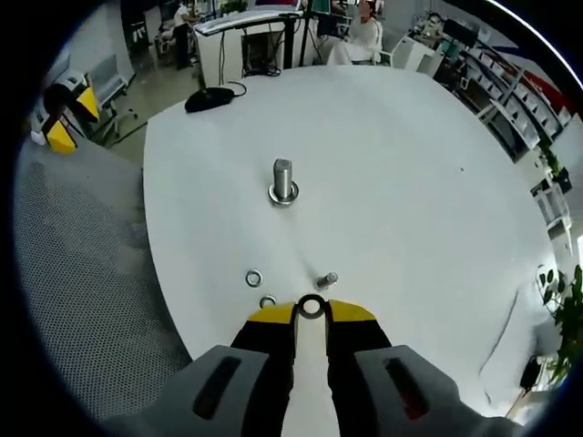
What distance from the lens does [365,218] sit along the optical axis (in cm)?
24.3

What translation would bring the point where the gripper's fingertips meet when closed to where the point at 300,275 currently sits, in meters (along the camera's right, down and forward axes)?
(-0.014, 0.008, 0.080)

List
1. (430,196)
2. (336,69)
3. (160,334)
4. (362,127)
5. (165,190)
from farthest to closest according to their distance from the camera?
(336,69) > (362,127) > (430,196) > (165,190) > (160,334)

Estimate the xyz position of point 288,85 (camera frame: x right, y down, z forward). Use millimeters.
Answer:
(-35, -318, 379)

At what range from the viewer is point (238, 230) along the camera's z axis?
8.79 inches

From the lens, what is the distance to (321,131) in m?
0.308

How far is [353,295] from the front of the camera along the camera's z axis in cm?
20.1

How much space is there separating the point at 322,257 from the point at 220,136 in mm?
260

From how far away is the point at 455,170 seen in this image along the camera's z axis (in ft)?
1.024

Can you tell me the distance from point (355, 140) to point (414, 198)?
0.139 meters

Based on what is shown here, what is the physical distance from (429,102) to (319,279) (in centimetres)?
65.1

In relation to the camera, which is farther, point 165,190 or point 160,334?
point 165,190

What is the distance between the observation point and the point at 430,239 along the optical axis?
23.8cm

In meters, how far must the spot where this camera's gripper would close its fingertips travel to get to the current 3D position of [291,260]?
0.090

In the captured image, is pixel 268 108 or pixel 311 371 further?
pixel 268 108

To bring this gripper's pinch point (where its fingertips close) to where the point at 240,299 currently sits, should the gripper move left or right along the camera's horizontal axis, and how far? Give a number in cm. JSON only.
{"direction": "left", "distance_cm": 8.1}

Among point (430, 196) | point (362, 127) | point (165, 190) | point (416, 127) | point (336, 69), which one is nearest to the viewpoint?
point (165, 190)

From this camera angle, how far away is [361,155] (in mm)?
292

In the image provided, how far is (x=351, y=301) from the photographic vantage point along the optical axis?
198 mm

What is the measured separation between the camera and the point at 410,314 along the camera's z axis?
193 mm

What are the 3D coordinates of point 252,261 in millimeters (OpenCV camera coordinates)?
(-57, 50, 210)

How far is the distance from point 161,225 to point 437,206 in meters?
0.428

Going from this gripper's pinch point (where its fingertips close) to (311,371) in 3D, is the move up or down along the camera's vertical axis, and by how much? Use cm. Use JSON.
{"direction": "down", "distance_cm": 11.3}

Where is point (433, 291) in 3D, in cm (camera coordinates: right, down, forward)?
(17.9, 10.2, 20.6)

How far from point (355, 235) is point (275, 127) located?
0.729 feet

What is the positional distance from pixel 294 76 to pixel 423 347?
620mm

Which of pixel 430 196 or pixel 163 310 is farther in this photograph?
pixel 430 196
